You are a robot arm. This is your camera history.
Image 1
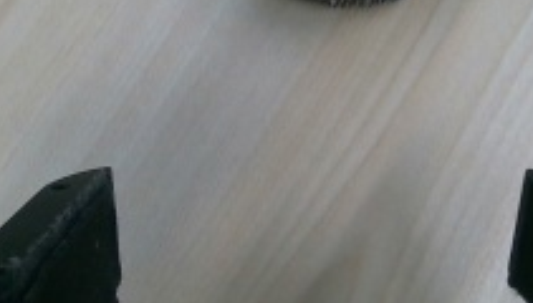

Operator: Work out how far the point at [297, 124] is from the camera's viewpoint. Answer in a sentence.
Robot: It's about 6.0 in away.
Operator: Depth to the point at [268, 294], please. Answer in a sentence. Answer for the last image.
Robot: It's about 5.6 in away.
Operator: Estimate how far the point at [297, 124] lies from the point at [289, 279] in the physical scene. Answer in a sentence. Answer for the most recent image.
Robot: The distance is about 1.6 in.
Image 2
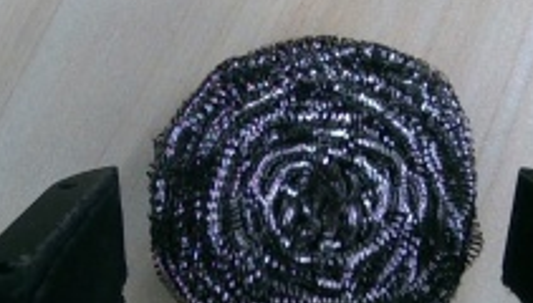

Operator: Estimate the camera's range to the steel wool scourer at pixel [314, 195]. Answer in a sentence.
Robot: It's roughly 3.4 in from the lens.
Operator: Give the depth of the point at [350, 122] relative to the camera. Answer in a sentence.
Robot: The point at [350, 122] sits about 3.5 in away.
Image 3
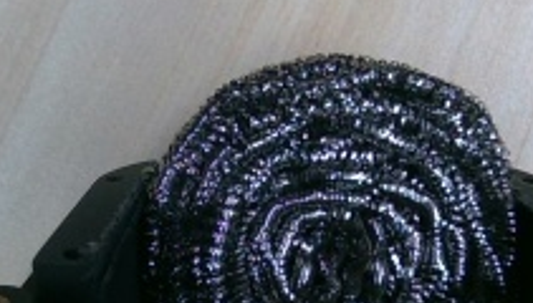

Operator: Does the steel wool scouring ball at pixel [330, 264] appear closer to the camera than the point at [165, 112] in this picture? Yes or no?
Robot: Yes.
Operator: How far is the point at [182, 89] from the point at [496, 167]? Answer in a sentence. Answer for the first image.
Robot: I'd say 3.5 in.
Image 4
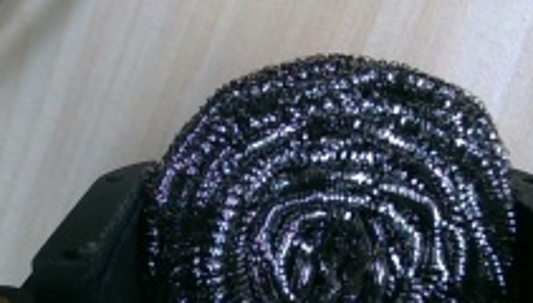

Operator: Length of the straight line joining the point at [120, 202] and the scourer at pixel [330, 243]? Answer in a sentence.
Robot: It comes to 1.3 in.
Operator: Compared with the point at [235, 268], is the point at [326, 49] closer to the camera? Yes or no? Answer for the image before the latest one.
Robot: No.
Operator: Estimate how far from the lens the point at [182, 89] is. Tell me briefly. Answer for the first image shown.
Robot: Around 6.1 in.
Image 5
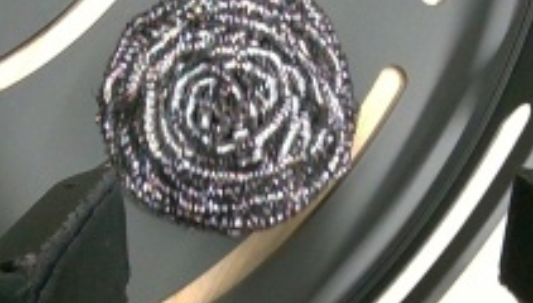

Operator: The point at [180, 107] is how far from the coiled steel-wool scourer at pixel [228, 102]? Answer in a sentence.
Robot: I get 0.4 in.
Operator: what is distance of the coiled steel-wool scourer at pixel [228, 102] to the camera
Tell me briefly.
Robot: Estimated at 4.5 in.
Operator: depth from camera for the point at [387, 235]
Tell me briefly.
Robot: Maybe 6.0 in.
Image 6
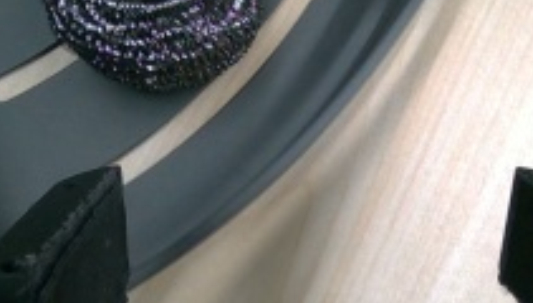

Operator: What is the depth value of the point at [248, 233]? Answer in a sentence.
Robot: It's 6.4 in away.
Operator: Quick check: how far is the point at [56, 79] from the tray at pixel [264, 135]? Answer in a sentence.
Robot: That's roughly 2.6 in.
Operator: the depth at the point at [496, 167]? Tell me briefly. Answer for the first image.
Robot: Depth: 5.8 in.
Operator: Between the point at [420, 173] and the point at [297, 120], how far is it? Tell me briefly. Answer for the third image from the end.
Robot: Looks like 0.8 in.
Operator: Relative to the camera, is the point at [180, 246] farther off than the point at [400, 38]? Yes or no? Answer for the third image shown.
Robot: No.
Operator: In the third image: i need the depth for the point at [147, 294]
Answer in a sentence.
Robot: That's 3.3 in.
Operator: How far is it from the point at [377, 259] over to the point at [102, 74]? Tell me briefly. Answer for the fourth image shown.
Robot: Estimated: 3.8 in.
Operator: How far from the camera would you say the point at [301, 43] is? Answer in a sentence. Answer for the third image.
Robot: I'd estimate 4.8 in.
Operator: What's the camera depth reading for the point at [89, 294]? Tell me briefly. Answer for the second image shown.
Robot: Estimated at 3.2 in.
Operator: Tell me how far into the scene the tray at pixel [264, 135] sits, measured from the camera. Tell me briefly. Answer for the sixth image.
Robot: Roughly 6.5 in from the viewpoint.
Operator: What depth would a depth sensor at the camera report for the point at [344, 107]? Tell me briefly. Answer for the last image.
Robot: Around 6.5 in.
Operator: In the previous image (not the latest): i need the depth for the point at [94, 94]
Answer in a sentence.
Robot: The depth is 6.0 in.
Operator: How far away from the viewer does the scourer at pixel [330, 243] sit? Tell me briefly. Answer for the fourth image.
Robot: Somewhere near 3.1 in.
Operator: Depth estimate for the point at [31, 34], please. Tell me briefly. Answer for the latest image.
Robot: 6.7 in or so.
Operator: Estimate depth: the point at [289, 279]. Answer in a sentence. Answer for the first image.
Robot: That's 5.7 in.
